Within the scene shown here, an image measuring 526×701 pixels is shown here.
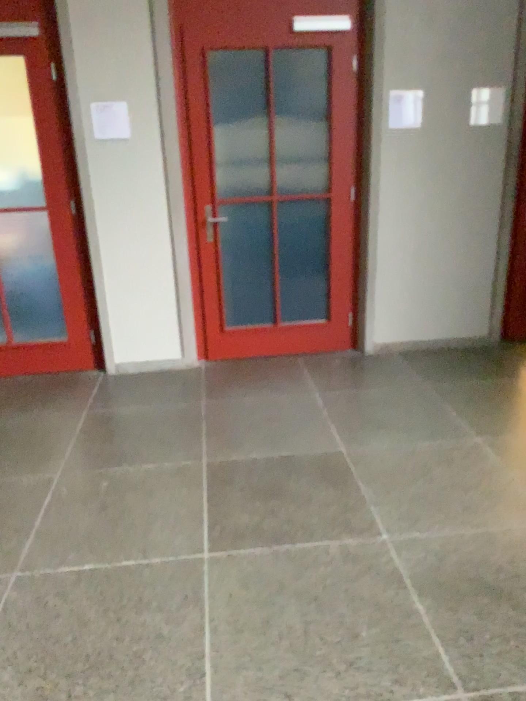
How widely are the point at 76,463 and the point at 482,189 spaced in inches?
121

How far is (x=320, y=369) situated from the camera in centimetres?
388

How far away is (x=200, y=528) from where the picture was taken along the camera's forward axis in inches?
90.4

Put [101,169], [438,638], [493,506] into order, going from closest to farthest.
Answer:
[438,638], [493,506], [101,169]

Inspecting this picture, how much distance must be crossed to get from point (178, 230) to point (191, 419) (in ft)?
4.14

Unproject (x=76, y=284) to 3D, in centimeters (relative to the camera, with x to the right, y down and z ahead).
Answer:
(-123, -39, 381)

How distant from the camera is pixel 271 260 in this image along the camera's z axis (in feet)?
12.8

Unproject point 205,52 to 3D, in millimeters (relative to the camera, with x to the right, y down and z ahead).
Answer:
(-342, -1763, 3465)

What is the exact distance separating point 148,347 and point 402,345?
71.6 inches

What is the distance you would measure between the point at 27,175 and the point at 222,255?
132cm

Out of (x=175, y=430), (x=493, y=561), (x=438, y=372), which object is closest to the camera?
(x=493, y=561)

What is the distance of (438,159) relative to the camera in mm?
3758

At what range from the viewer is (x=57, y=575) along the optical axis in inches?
80.7

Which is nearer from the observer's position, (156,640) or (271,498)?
(156,640)

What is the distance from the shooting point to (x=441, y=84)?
362cm

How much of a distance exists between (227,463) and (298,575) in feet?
2.80

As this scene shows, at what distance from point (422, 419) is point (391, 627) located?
1499mm

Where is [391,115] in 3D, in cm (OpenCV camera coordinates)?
(83, -145, 364)

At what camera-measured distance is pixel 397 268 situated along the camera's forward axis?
3.97 m

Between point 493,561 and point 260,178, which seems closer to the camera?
point 493,561

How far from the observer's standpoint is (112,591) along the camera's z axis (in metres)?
1.97

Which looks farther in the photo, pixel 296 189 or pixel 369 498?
pixel 296 189

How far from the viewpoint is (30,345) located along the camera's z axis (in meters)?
3.91
